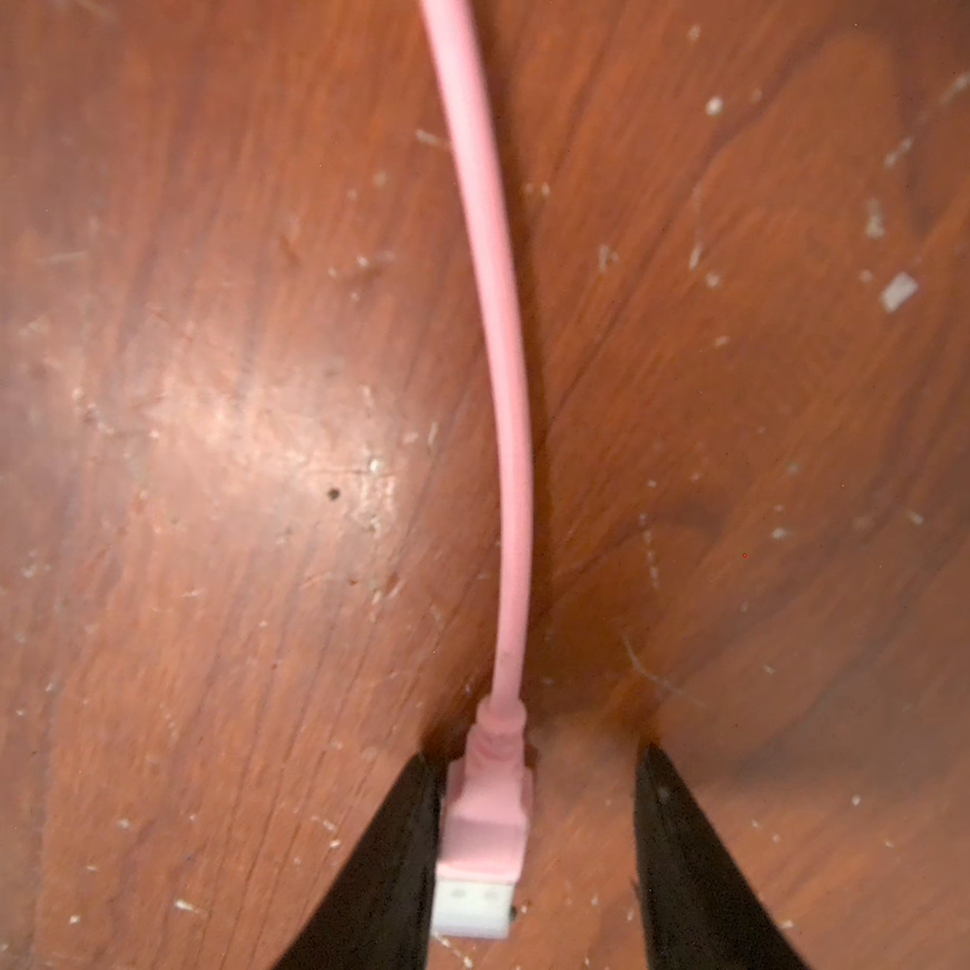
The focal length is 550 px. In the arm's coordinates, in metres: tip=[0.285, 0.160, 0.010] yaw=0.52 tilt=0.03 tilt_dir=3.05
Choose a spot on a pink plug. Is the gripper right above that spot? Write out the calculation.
Pink plug: pixel (483, 839)
Going straight down, the gripper lands at: (527, 783)
Gap right in the picture: about -0.007 m
Gap up in the picture: about -0.002 m
Picture right, in the arm's axes = (cos(yaw), sin(yaw)) = (cos(0.52), sin(0.52)) = (0.868, 0.497)
Picture up, in the arm's axes = (-sin(yaw), cos(yaw)) = (-0.497, 0.868)
Move = gap right * picture right + gap up * picture up = -0.007 * (0.868, 0.497) + (-0.002) * (-0.497, 0.868) = (-0.005, -0.005) m
Goal = tip + move = (0.285, 0.160) + (-0.005, -0.005) = (0.280, 0.155) m
Distance to move = sqrt((-0.005)^2 + (-0.005)^2) = 0.007 m
Lined up (within 0.02 m)? 0.007 < 0.02, so yes
